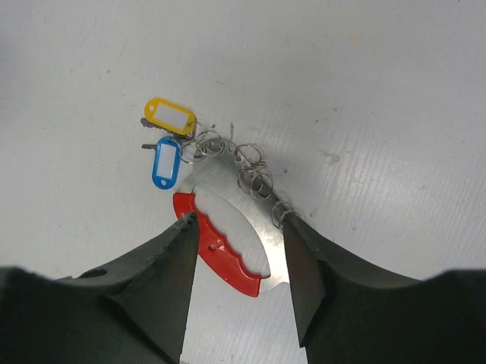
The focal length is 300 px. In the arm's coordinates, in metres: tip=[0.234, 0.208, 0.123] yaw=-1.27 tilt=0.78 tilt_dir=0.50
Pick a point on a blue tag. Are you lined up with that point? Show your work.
Blue tag: pixel (165, 162)
Going straight down, the gripper lands at: (265, 190)
Gap right in the image ≈ -0.090 m
Gap up in the image ≈ 0.023 m
Image right, in the arm's axes = (cos(yaw), sin(yaw)) = (cos(-1.27), sin(-1.27)) = (0.296, -0.955)
Image up, in the arm's axes = (-sin(yaw), cos(yaw)) = (0.955, 0.296)
Move = gap right × image right + gap up × image up = -0.090 × (0.296, -0.955) + 0.023 × (0.955, 0.296) = (-0.005, 0.093) m
Goal = tip + move = (0.234, 0.208) + (-0.005, 0.093) = (0.229, 0.301) m
Length of the move = √((-0.005)² + 0.093²) = 0.093 m
Lined up (within 0.02 m)? 0.093 ≥ 0.02, so no
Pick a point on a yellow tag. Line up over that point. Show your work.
Yellow tag: pixel (171, 115)
Going straight down, the gripper lands at: (265, 190)
Gap right in the image ≈ -0.083 m
Gap up in the image ≈ 0.064 m
Image right, in the arm's axes = (cos(yaw), sin(yaw)) = (cos(-1.27), sin(-1.27)) = (0.296, -0.955)
Image up, in the arm's axes = (-sin(yaw), cos(yaw)) = (0.955, 0.296)
Move = gap right × image right + gap up × image up = -0.083 × (0.296, -0.955) + 0.064 × (0.955, 0.296) = (0.037, 0.098) m
Goal = tip + move = (0.234, 0.208) + (0.037, 0.098) = (0.271, 0.306) m
Length of the move = √(0.037² + 0.098²) = 0.105 m
Lined up already (within 0.02 m)? 0.105 ≥ 0.02, so no
